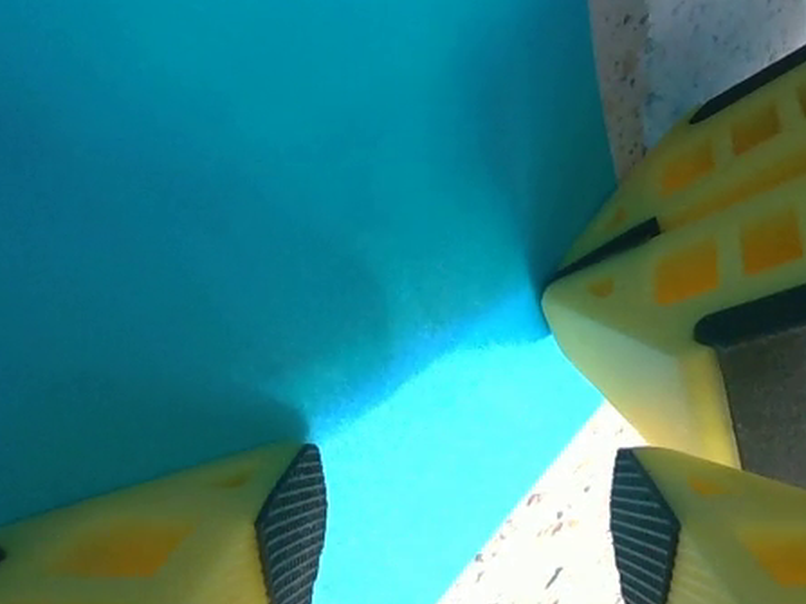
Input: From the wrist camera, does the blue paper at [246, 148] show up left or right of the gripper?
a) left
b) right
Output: a
